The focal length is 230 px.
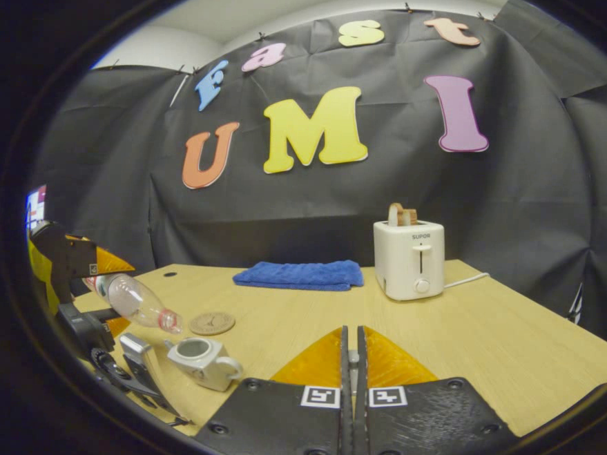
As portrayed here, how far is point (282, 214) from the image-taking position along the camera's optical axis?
78.3 cm

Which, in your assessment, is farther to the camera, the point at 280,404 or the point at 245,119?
the point at 245,119

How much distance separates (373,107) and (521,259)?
2.415ft

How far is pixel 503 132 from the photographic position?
0.43 meters

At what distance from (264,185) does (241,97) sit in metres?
0.56

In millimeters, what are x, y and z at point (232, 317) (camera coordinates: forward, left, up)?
(408, 150, -195)

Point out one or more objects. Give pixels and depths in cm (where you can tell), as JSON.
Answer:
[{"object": "white toaster", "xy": [409, 259], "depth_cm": 39.0}, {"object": "wooden table", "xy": [498, 349], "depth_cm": 17.2}, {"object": "white flowered teapot", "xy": [204, 362], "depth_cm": 17.1}, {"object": "folded blue cloth", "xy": [299, 275], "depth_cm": 64.2}, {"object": "bottle", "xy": [132, 300]}]

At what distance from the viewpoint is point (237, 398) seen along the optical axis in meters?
0.06

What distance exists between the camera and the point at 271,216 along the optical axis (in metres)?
0.80

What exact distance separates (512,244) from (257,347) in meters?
0.74

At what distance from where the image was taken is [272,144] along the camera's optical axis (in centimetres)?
79.1

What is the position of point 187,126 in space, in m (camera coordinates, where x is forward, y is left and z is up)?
(1.030, 0.674, 0.634)

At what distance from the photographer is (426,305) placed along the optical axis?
0.36 metres

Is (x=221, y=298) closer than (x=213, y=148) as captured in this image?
Yes

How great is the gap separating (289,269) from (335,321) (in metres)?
0.36

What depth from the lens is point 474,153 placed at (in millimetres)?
494

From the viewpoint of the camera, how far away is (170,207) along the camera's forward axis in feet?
3.34
